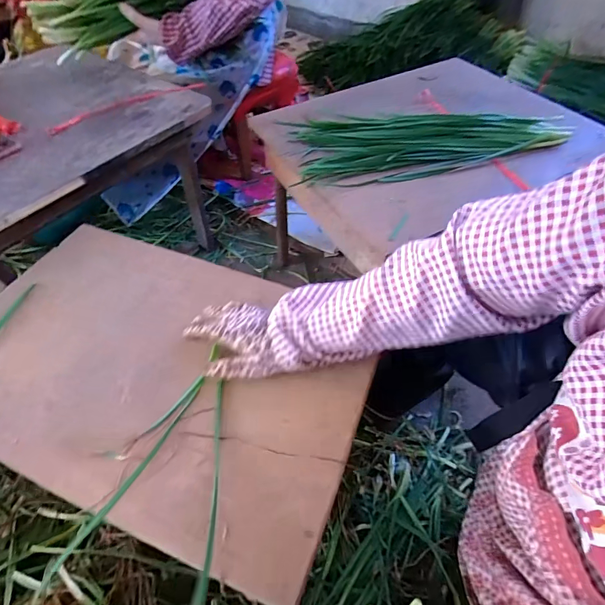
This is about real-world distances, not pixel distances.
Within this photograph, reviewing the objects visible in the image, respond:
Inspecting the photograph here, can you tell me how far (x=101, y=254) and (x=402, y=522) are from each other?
0.654 metres

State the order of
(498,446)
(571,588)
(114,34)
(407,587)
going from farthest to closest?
(114,34) → (407,587) → (498,446) → (571,588)

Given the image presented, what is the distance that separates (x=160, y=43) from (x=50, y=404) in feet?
2.855

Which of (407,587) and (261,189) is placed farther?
(261,189)

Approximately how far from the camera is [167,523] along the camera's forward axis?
364 mm

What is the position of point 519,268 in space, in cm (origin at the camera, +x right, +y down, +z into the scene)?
(17.3, -2.7, 29.6)

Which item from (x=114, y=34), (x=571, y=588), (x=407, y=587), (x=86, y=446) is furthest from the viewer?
(x=114, y=34)

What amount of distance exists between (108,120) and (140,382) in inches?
21.90

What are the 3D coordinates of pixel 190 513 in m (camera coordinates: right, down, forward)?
(-0.111, 0.210, 0.370)

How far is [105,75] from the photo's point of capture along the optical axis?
0.866 metres

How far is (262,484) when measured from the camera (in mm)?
388

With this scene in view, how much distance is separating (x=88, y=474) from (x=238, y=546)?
179 mm

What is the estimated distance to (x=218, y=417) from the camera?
1.422 ft

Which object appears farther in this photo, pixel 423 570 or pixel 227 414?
pixel 423 570

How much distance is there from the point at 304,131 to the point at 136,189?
60.8 cm

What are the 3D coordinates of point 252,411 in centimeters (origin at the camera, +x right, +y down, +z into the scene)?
(-5.8, 12.7, 43.4)

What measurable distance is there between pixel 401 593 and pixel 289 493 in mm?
343

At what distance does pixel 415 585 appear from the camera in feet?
1.884

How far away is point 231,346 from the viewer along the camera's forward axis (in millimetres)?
452

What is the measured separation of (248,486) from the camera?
0.386 metres

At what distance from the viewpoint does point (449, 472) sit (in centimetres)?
68.9

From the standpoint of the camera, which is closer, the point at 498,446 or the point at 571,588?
the point at 571,588

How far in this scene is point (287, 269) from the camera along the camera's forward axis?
1067 millimetres
